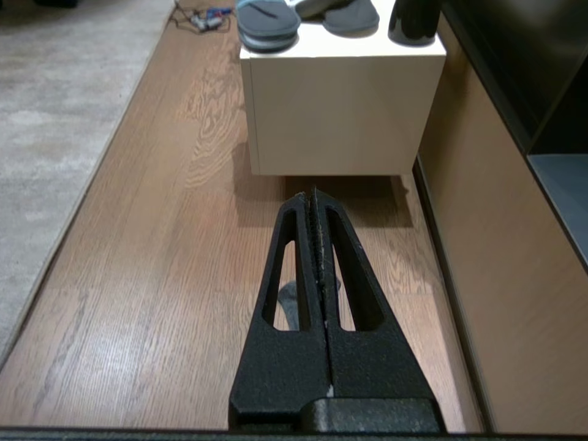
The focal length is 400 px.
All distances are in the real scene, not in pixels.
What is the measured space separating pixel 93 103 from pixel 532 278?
4.427ft

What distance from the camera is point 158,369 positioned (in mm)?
747

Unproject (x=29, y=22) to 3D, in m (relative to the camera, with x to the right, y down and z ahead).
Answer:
(-1.196, -0.890, 1.711)

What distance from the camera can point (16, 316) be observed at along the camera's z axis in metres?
0.801

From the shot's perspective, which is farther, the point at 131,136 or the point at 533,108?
the point at 131,136

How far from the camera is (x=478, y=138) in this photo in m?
0.721

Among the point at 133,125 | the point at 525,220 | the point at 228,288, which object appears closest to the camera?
the point at 525,220

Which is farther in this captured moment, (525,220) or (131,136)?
(131,136)

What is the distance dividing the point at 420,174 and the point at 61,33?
160.6cm

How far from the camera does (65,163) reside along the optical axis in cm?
111.6

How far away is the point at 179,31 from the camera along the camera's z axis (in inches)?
65.24

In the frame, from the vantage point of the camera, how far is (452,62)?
839 millimetres

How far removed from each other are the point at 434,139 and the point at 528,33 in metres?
0.351

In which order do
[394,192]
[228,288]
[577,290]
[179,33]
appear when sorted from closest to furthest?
[577,290] → [228,288] → [394,192] → [179,33]

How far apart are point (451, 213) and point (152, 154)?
2.729ft

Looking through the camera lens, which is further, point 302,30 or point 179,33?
point 179,33

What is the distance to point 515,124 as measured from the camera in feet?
1.992

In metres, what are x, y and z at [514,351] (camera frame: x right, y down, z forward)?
(0.332, 0.197, 0.607)

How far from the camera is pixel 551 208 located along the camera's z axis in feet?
1.680

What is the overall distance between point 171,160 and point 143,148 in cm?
11.1

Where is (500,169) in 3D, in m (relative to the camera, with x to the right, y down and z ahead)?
(0.330, -0.082, 0.644)

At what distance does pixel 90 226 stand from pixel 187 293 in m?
0.336

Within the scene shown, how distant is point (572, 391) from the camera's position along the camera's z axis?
0.479m
